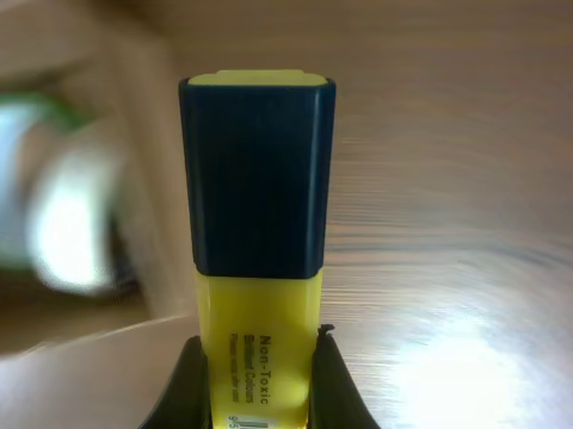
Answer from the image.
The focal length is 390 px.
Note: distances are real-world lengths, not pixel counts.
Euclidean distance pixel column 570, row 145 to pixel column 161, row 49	0.256 m.
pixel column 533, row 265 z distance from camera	0.260 m.
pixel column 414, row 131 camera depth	0.242 m.
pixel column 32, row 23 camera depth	0.228 m.
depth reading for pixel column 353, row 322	0.270 m.
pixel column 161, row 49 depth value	0.232 m.
